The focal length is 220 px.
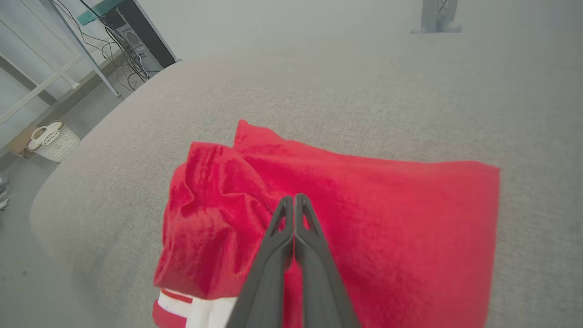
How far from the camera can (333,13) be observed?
1.915 feet

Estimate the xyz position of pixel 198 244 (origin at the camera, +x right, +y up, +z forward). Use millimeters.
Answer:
(-46, -42, 113)

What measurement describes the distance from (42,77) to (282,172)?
1848 millimetres

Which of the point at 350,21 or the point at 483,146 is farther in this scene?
the point at 350,21

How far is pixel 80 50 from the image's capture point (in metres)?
1.151

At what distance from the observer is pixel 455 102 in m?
0.198

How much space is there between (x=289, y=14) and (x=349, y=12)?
170 mm

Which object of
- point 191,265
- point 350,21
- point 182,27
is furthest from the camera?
point 182,27

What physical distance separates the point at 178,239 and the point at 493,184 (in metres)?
0.168

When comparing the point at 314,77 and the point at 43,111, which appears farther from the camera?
the point at 43,111

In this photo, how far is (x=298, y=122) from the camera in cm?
24.6

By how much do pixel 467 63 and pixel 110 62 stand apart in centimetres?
178.1

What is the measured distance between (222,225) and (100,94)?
172.4 cm

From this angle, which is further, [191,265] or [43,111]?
[43,111]

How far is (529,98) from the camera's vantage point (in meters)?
0.177

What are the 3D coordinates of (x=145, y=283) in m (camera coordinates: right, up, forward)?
(-0.127, -0.106, 0.192)

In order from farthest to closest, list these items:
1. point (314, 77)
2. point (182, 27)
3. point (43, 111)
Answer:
point (43, 111) > point (182, 27) > point (314, 77)

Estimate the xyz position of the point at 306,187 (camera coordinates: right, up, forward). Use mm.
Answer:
(10, -15, 139)

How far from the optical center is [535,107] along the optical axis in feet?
0.559

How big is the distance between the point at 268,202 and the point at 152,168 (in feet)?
0.754

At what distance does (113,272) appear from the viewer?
213 mm

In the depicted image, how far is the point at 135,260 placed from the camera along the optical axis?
21.0 cm

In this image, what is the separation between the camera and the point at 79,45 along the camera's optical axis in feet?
3.748
